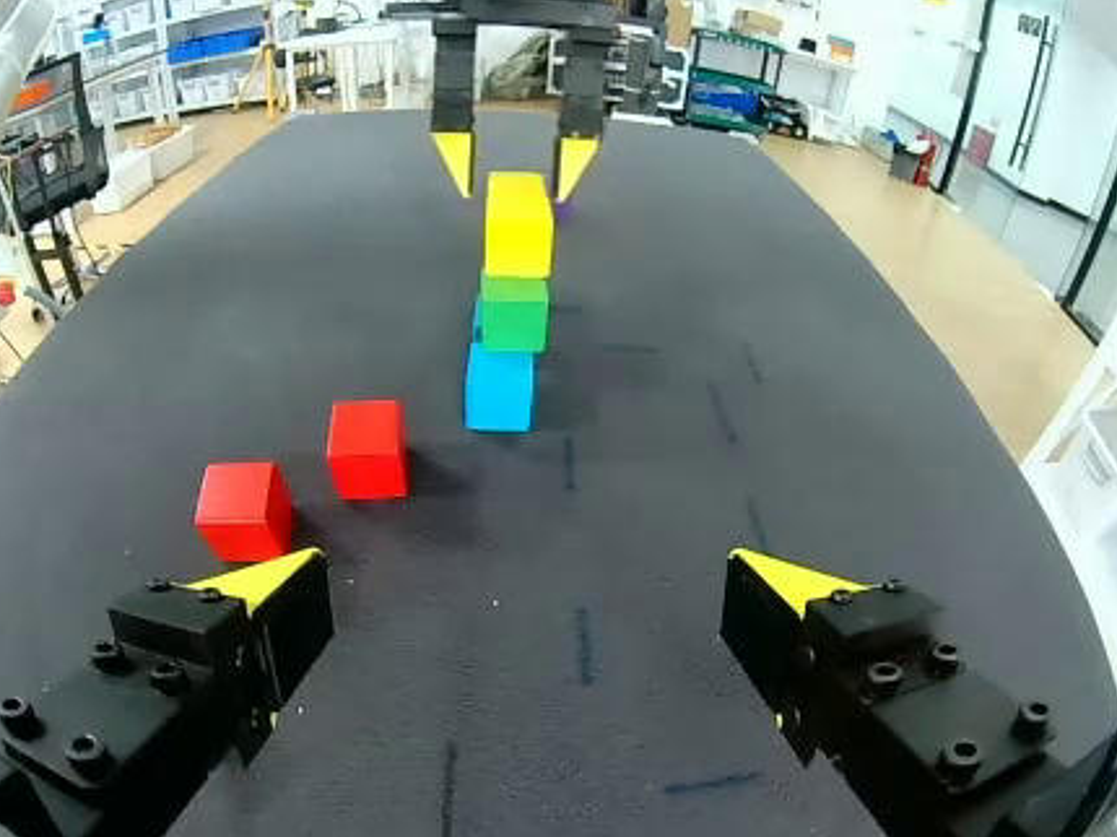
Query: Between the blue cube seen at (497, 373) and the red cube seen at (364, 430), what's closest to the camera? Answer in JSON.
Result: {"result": "red cube"}
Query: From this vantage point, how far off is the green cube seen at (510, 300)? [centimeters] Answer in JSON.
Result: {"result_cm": 24}
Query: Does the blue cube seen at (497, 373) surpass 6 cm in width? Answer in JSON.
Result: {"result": false}
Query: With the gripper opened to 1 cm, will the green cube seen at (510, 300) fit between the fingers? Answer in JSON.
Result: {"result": false}
